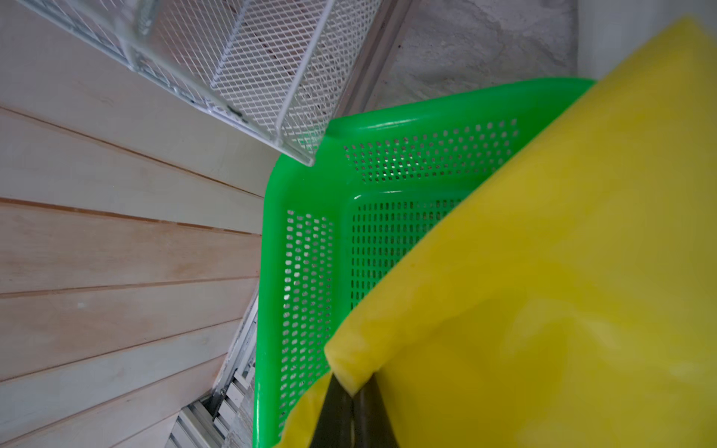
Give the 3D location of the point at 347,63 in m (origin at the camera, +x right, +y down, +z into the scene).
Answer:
(-0.004, -0.093, 0.153)

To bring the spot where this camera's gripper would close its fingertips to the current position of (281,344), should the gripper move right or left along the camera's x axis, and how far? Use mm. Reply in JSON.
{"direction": "left", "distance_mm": 63}

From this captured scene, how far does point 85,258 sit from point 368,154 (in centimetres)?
24.2

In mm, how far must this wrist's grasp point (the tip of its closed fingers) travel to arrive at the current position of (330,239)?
191

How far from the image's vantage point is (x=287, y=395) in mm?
224

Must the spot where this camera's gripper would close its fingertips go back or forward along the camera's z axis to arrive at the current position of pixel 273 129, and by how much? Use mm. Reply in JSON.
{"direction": "forward", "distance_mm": 32}

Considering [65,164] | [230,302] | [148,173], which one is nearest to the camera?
[65,164]

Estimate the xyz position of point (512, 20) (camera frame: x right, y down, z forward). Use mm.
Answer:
(152, -184, 240)

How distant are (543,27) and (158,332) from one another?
49.3 cm

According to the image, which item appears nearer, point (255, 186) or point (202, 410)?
point (255, 186)

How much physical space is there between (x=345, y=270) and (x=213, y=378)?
0.298 metres

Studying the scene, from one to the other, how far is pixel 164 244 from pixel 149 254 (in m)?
0.014

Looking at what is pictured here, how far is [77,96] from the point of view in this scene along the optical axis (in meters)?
0.158

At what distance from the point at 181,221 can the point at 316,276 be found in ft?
0.472

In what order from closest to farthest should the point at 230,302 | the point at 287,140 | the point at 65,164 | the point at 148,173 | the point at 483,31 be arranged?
the point at 287,140 → the point at 65,164 → the point at 148,173 → the point at 483,31 → the point at 230,302

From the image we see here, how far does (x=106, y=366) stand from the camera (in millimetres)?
252

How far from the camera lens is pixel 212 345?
36.5 cm

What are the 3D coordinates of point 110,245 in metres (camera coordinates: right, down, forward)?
(-0.204, 0.016, 0.209)

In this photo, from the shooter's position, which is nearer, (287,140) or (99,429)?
(287,140)

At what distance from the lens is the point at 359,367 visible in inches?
3.10

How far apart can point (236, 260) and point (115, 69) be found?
217 millimetres

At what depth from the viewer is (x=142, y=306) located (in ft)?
0.842

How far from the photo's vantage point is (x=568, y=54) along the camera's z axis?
225 millimetres

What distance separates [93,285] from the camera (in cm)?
21.2

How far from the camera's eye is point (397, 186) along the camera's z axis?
0.871 feet

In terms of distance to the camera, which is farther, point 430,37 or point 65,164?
point 430,37

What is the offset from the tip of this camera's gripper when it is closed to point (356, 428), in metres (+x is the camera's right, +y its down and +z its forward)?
(0.000, -0.002, -0.031)
